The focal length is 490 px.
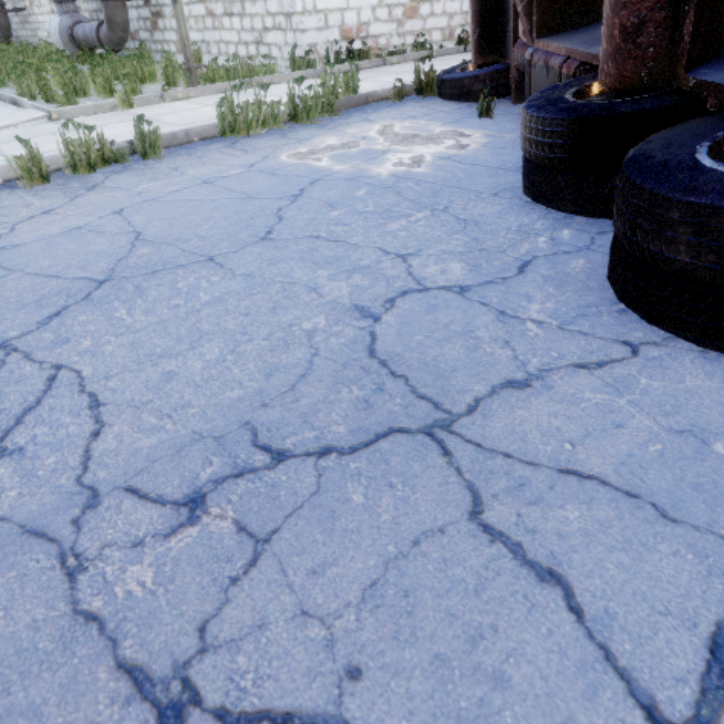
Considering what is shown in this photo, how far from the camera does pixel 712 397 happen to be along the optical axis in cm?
179

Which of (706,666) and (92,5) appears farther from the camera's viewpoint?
(92,5)

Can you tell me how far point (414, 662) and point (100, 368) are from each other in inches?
68.3

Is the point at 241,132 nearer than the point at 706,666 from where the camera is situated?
No

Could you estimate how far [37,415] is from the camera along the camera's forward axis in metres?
1.84

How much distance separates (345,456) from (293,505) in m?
0.25

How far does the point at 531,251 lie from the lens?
287 centimetres

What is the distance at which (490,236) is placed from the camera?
307 cm

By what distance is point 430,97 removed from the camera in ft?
23.8

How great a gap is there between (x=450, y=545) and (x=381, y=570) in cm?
20

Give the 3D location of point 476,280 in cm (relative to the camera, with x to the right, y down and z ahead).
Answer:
(59, -41, 260)

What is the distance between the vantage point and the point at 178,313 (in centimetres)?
245

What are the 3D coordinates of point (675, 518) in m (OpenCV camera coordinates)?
(0.88, 0.44, 1.37)

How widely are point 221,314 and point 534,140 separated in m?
2.35

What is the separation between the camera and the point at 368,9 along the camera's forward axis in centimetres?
1039

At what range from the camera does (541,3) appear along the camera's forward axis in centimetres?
490

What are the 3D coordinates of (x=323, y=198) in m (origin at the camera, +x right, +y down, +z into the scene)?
(-0.30, -1.23, 3.81)

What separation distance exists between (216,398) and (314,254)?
1.36 m

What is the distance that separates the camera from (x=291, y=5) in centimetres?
947

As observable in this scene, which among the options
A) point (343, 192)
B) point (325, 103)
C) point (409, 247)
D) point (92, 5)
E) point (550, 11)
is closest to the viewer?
point (409, 247)

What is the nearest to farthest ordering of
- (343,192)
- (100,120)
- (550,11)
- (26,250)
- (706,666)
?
(706,666) < (26,250) < (343,192) < (550,11) < (100,120)

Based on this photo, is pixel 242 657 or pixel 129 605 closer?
pixel 242 657

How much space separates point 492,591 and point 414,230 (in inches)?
96.3
